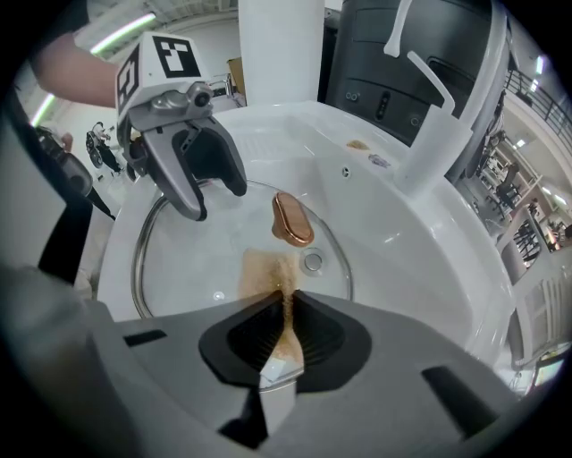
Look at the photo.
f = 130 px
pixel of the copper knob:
(290, 217)
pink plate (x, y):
Not in the image
